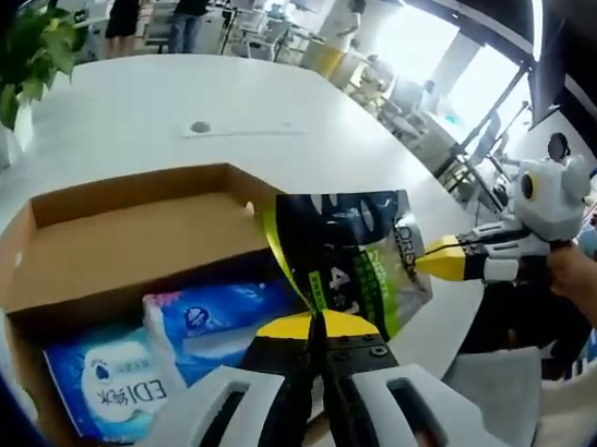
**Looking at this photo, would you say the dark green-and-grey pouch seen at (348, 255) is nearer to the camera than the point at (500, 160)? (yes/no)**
yes

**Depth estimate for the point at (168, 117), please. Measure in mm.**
From the lens, the point at (168, 117) is about 385mm away.

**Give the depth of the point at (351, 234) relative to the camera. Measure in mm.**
Relative to the camera, the point at (351, 234) sits at a depth of 157mm.

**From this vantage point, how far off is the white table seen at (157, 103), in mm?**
In camera coordinates, the white table seen at (157, 103) has a depth of 401mm.

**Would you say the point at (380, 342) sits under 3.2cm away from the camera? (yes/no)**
no

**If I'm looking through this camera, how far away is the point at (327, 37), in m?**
Seen from the camera, the point at (327, 37) lies at a depth of 2.416m.

